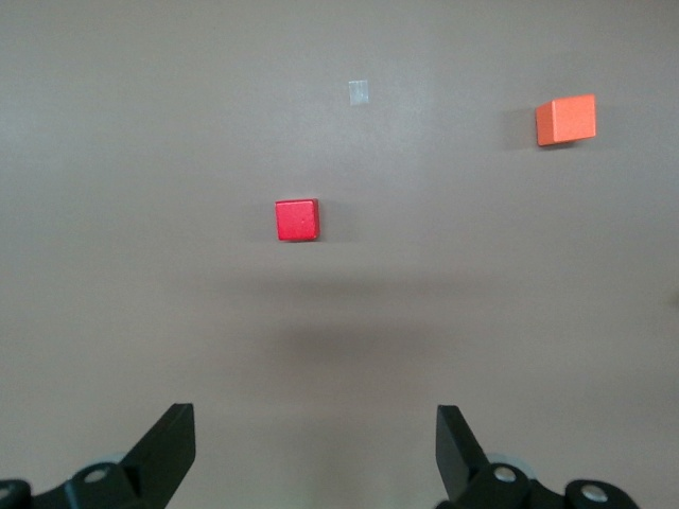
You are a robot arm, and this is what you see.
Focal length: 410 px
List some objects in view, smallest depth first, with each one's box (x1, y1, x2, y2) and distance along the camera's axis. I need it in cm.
- orange block: [536, 94, 596, 146]; 48.1 cm
- red cube: [275, 198, 320, 242]; 52.5 cm
- clear tape piece: [349, 80, 369, 106]; 53.1 cm

